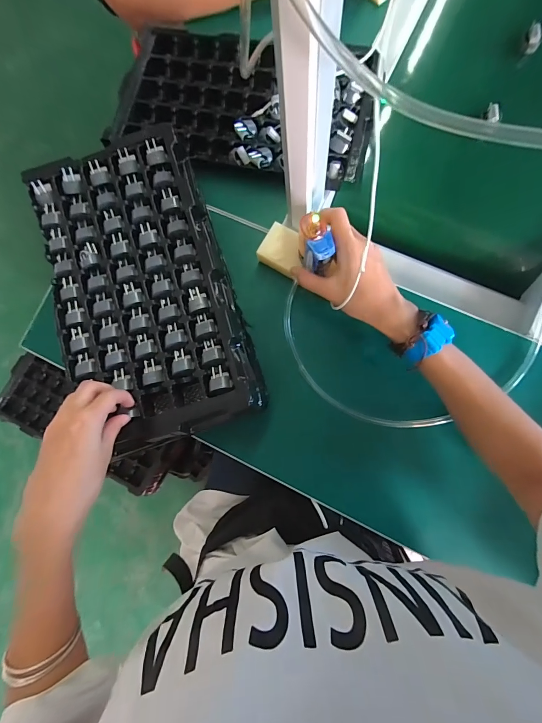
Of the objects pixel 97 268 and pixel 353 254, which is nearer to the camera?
pixel 353 254

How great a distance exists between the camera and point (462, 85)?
560 millimetres

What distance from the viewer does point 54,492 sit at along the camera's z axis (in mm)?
274

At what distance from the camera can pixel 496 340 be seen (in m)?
0.43

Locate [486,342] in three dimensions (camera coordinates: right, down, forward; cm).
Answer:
(27.9, -2.5, 43.6)

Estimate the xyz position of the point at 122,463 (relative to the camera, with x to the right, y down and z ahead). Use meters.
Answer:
(-0.302, 0.206, 0.684)

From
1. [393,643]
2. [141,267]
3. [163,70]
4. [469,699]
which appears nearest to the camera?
[469,699]

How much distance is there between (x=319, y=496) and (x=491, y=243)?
18.74 inches

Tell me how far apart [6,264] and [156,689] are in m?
1.88

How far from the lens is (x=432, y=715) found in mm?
168

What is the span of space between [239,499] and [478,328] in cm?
41.5

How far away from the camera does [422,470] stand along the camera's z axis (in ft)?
1.36

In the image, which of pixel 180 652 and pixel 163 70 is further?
pixel 163 70

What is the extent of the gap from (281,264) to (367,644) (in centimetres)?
36.5

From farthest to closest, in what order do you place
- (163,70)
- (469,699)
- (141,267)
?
(163,70) > (141,267) > (469,699)

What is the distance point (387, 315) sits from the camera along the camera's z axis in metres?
0.36

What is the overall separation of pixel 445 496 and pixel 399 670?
0.26m

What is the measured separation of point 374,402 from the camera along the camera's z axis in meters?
0.43

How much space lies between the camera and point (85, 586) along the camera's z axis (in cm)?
117.4

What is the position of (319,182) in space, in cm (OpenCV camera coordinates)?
(5.7, -20.8, 39.3)

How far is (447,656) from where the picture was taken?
0.19m

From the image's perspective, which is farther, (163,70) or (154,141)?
(163,70)

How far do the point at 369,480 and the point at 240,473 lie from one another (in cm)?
19.2
